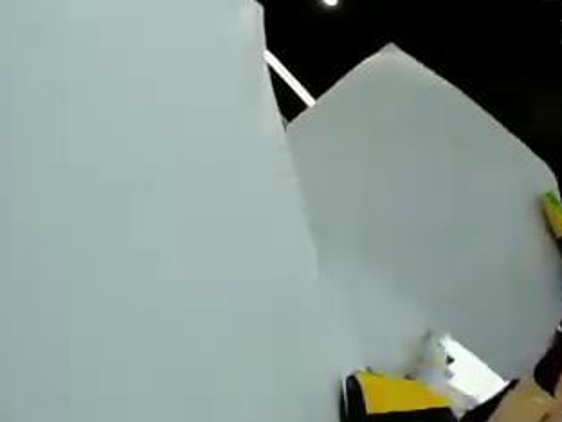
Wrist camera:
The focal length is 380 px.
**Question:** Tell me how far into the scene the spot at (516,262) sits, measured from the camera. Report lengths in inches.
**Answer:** About 11.0in

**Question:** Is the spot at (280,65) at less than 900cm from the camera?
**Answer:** Yes

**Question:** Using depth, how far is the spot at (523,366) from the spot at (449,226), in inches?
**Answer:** About 5.8in

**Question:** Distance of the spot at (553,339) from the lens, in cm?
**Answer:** About 25.7cm

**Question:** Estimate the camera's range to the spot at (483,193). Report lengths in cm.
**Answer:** About 29.8cm

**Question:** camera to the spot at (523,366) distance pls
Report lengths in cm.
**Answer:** About 26.3cm

